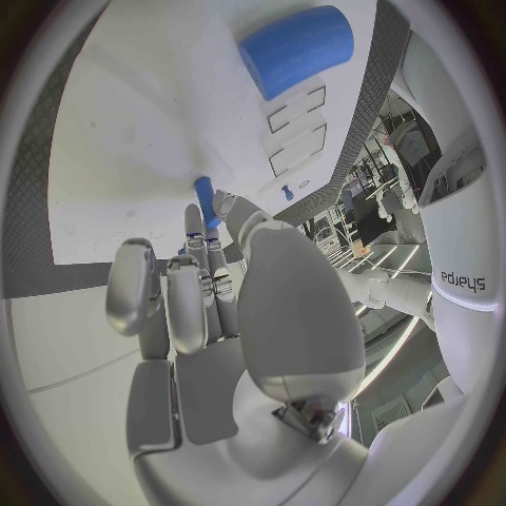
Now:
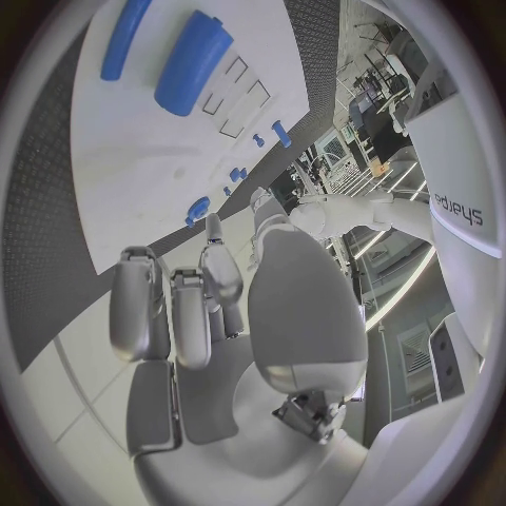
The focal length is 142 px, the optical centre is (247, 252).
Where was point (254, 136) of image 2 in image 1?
[284, 187]
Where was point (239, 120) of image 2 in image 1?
[289, 158]
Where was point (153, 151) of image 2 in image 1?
[187, 130]
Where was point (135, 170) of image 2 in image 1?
[153, 141]
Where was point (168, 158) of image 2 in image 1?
[197, 156]
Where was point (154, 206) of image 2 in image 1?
[152, 213]
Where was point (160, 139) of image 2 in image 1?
[204, 121]
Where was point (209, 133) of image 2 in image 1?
[251, 156]
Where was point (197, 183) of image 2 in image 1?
hidden
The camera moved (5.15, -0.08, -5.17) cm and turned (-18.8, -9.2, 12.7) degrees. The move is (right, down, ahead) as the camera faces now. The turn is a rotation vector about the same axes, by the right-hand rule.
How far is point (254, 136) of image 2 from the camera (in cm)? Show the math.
Match in image 1: (284, 187)
Lens distortion: too large to triangulate
Depth ≈ 22.3 cm
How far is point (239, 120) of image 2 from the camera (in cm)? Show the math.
Match in image 1: (289, 158)
Lens distortion: too large to triangulate
Depth ≈ 15.0 cm
